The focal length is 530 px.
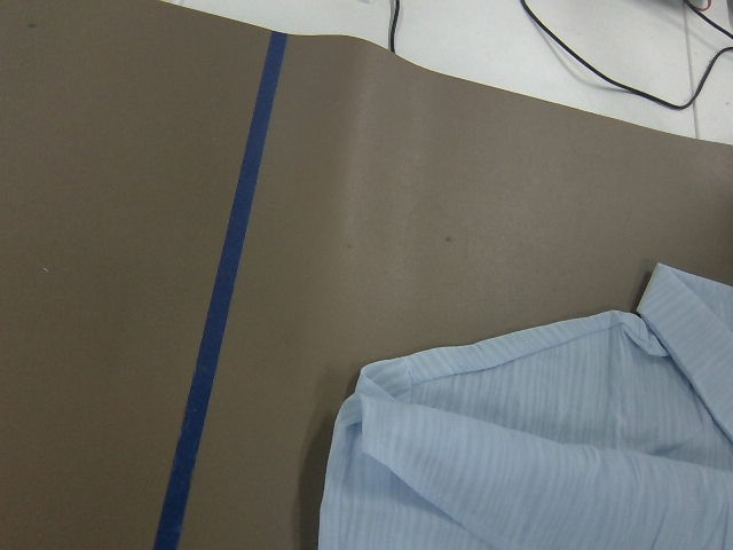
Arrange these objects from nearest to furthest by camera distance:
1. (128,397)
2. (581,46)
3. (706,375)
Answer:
(128,397)
(706,375)
(581,46)

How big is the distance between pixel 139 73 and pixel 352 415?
225mm

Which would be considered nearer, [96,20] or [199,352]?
[199,352]

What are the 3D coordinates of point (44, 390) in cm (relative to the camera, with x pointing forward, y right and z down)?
(24.5, -14.9, 5.2)

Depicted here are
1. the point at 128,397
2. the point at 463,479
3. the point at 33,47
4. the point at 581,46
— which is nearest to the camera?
the point at 128,397

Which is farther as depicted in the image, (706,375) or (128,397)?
(706,375)

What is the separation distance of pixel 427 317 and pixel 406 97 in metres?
0.143

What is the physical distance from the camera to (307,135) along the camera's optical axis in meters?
0.315

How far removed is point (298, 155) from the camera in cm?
31.0

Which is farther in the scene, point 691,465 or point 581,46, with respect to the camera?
point 581,46

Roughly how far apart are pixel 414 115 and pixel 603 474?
23.6cm

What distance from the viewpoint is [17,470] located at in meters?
0.233

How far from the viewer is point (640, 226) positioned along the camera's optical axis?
0.349 meters

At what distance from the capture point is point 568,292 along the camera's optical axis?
32.2cm

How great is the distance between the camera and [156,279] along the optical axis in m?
0.271

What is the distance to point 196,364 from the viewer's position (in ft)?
0.862

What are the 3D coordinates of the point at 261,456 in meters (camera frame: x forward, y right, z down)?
(0.257, -0.051, 0.086)

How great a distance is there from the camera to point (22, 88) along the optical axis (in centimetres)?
28.5

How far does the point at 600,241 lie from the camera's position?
339 mm

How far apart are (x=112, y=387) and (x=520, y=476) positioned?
21.0cm

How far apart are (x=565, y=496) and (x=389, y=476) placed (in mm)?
97

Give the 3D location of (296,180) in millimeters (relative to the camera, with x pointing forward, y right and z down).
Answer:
(304, -41, -56)

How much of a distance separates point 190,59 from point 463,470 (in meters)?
0.277
